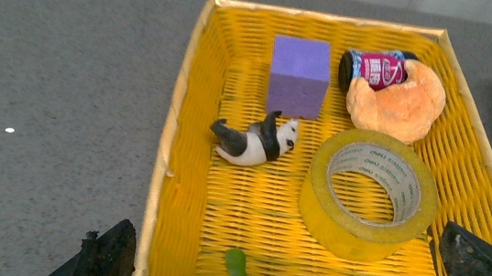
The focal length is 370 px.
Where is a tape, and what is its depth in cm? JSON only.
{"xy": [372, 153], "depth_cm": 33.5}
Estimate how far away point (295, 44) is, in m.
0.37
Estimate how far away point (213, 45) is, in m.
0.40
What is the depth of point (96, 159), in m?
0.35
